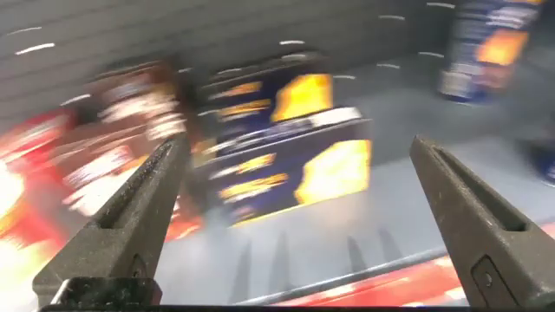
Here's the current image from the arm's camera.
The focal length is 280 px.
- ok so the spot at pixel (473, 203) and the spot at pixel (380, 159), which one is further away from the camera in this shot
- The spot at pixel (380, 159)
- Depth-wise, which is further back, the spot at pixel (284, 219) or the spot at pixel (297, 17)?
- The spot at pixel (297, 17)
- Depth to the spot at pixel (518, 274), please. (in cm) A rough figure will do.
- About 6 centimeters
- Measure the spot at pixel (382, 152) to the spot at pixel (518, 274), straight line. (in cm) A rough figure will do.
- About 33 centimeters
- From the camera, how far is the spot at pixel (544, 123), in cm? A rough figure will do.
- About 37 centimeters
- Report the depth value at the spot at pixel (382, 152). (in cm) A rough figure will do.
- About 38 centimeters
